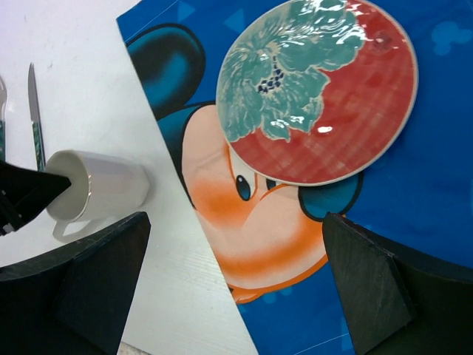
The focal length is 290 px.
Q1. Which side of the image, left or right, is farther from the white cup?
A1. right

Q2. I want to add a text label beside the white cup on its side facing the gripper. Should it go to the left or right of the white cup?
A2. right

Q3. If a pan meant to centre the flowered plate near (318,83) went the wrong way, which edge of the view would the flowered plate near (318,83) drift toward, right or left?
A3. right

